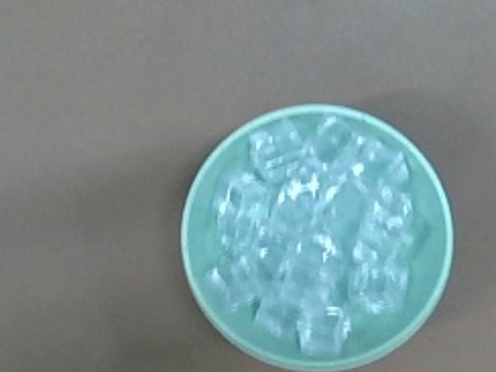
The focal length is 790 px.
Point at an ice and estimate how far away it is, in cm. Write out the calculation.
Position in the image: (318, 238)
Edges: (260, 328), (375, 137)
Span in pixels = √((375 - 260)² + (328 - 137)²) = 223 px
True span ≈ 11.6 cm
Depth = focal length × true span / span in pixels = 790 × 11.6 / 223 = 41.1 cm
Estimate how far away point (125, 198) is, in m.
0.434
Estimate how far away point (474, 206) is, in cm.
43.5
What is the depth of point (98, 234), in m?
0.439
